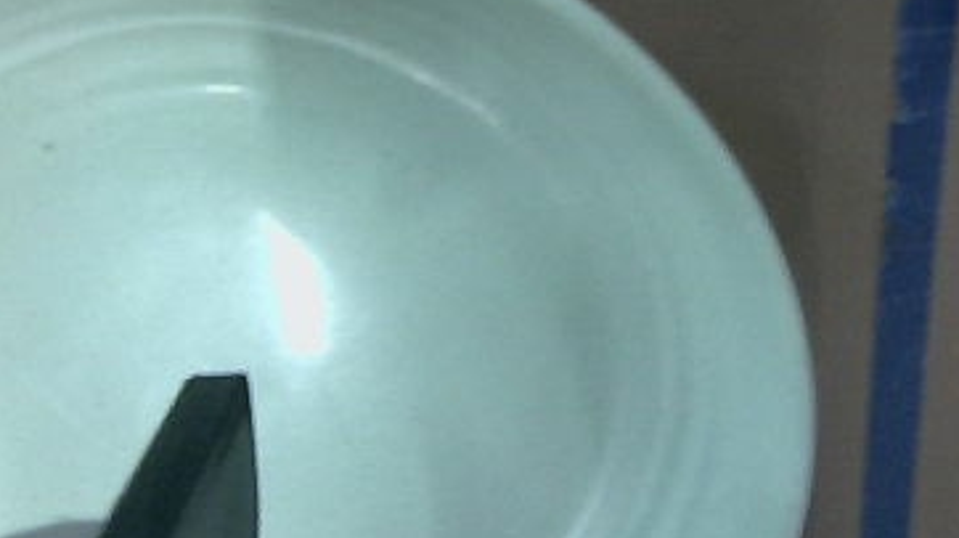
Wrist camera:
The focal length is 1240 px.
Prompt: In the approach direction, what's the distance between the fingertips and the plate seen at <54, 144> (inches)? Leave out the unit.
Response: 1.7

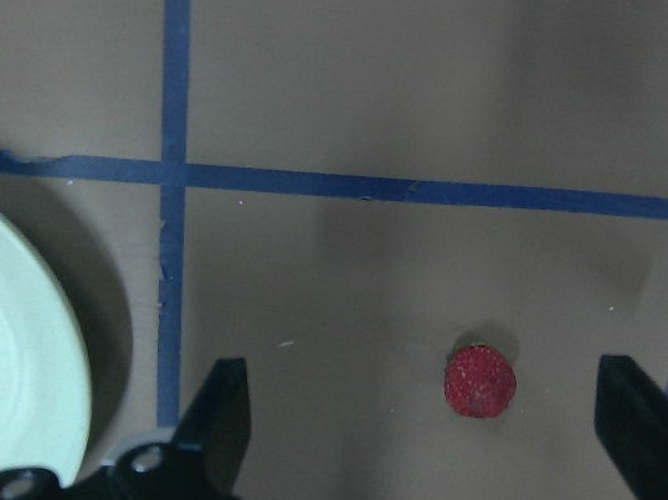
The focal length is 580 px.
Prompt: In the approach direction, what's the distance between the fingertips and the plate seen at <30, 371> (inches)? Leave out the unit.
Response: 2.9

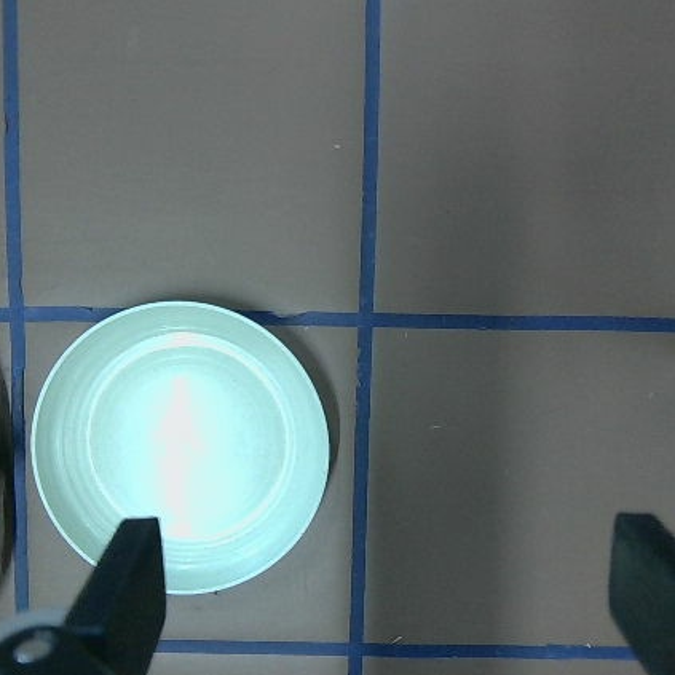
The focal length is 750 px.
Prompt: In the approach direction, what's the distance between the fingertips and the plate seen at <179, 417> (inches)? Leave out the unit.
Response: 13.5

